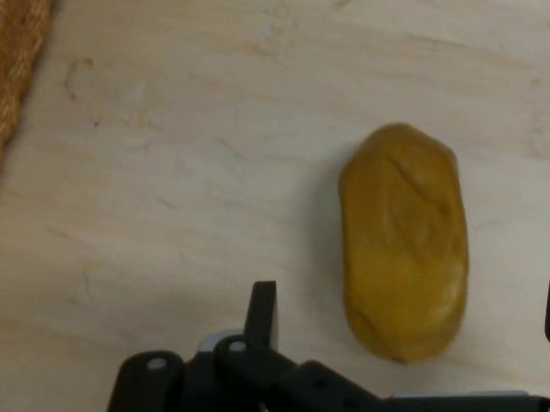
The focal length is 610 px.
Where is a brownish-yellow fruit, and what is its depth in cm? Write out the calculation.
Position in the image: (404, 221)
Endpoints: (399, 124), (410, 360)
Size in the image = √((410 − 399)² + (360 − 124)²) = 236 px
Real size ≈ 8.8 cm
Depth = focal length × real size ÷ size in the image = 610 × 8.8 ÷ 236 = 22.7 cm
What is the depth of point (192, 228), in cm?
26.5
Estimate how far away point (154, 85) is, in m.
0.28
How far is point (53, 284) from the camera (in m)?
0.26
